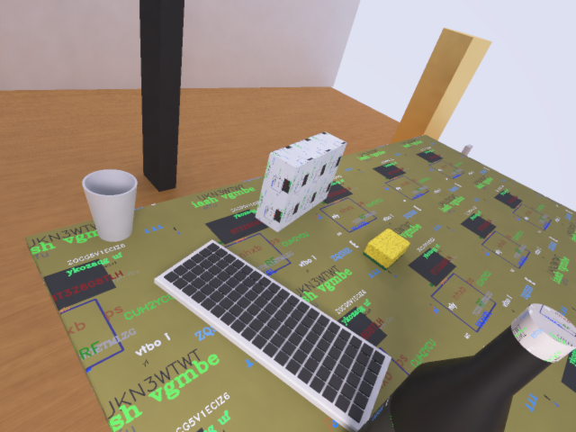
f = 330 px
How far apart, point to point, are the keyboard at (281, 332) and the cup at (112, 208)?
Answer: 32 cm
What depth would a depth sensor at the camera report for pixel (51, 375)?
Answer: 121 cm
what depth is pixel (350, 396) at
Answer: 43 cm
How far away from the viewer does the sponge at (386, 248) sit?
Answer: 67 cm
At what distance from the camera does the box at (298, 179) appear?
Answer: 63 cm
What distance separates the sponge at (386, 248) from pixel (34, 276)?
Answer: 161 cm
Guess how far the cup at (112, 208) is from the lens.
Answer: 51 cm
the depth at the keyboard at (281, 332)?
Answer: 48 cm
